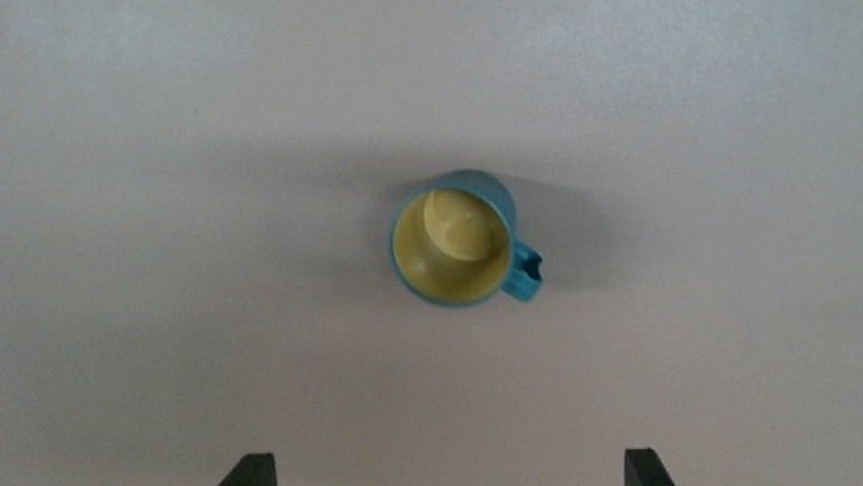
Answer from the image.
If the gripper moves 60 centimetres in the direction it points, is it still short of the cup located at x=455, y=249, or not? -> No
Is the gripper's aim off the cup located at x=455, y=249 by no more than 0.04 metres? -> Yes
